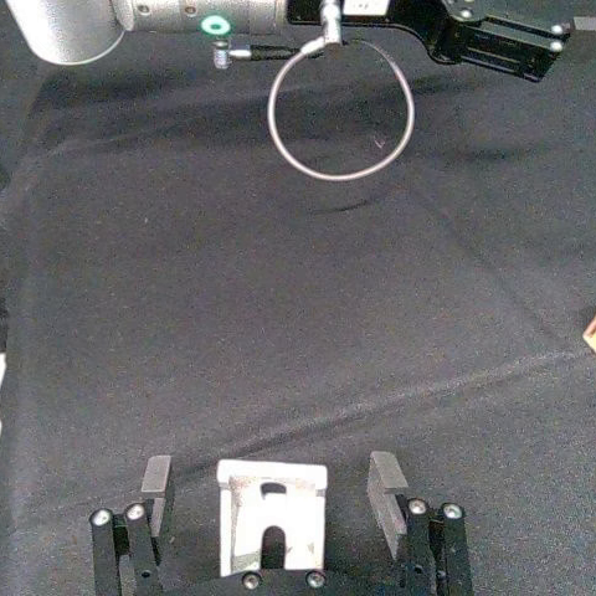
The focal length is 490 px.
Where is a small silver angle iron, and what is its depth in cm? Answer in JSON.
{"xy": [270, 507], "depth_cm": 18.1}
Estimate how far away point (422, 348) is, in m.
0.230
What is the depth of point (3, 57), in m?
0.724
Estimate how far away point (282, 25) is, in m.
0.247
